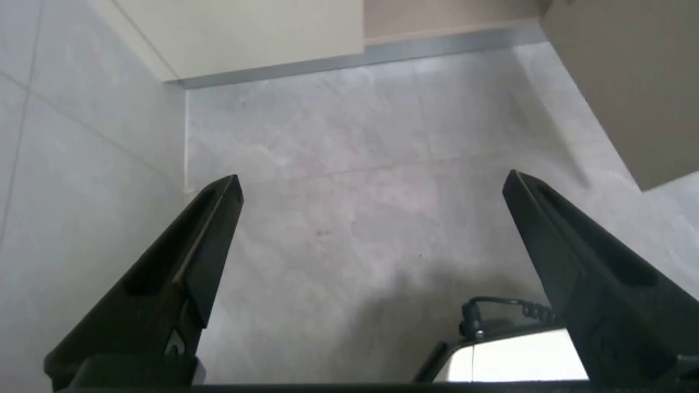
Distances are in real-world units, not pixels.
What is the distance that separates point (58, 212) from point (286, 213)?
1.311 feet

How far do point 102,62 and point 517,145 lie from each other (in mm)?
805

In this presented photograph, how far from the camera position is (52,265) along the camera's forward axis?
17.59 inches

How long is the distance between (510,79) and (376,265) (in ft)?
1.766

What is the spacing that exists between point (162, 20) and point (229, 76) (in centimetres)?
25.1

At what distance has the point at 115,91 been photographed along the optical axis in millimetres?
594

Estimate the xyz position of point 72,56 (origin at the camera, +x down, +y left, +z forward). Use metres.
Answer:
(-0.206, 0.394, 0.505)

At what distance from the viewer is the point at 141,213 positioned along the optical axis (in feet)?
2.093

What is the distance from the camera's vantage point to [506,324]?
49.1 cm

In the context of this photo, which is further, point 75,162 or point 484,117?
point 484,117

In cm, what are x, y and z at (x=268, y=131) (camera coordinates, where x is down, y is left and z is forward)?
(-16.2, 18.9, 83.5)

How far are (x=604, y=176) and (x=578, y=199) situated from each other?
0.277ft

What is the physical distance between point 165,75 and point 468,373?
0.764 m

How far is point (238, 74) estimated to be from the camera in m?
0.843

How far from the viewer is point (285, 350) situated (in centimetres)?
70.0

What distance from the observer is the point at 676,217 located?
0.739 meters

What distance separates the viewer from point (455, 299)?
0.706 meters

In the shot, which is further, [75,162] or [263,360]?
[263,360]

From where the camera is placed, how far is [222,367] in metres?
0.699

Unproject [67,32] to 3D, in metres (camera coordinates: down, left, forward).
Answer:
(-0.235, 0.393, 0.494)
